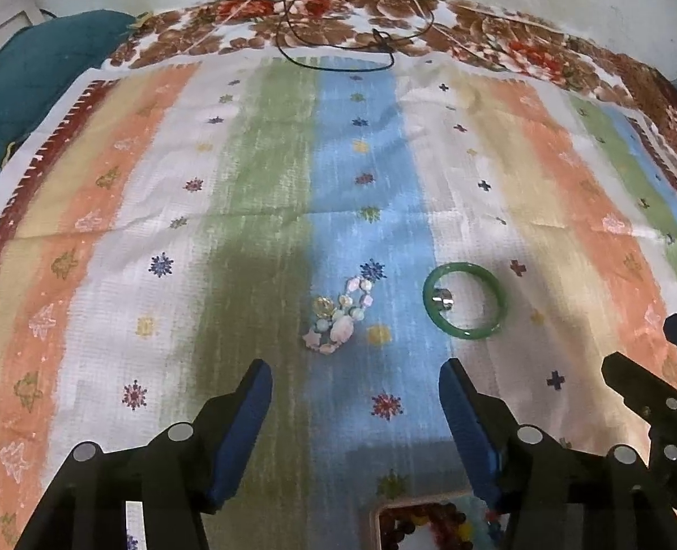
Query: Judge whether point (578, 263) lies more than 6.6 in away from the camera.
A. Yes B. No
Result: A
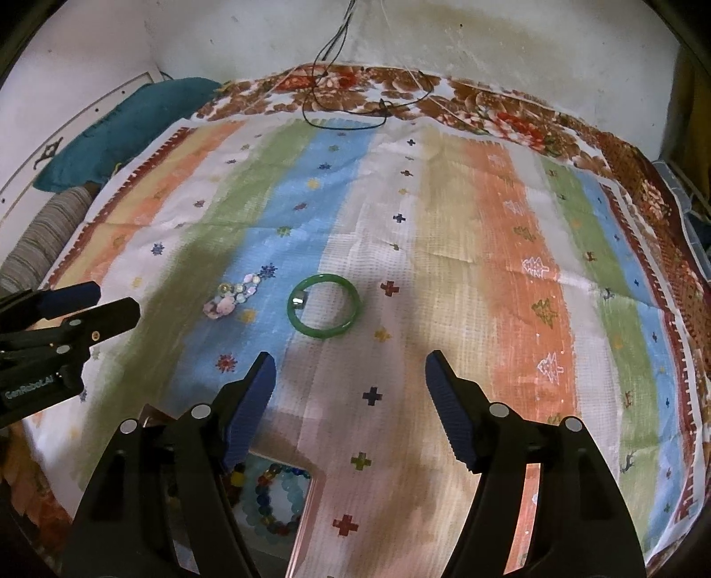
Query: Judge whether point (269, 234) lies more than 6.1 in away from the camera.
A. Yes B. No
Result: A
